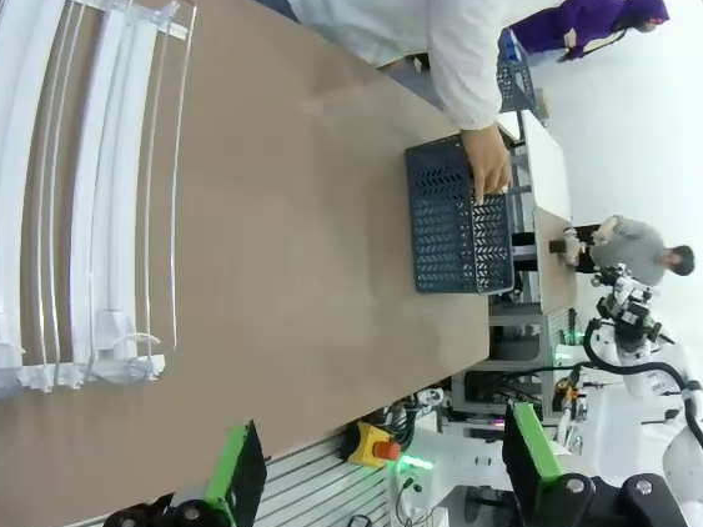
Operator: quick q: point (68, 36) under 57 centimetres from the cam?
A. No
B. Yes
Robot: B
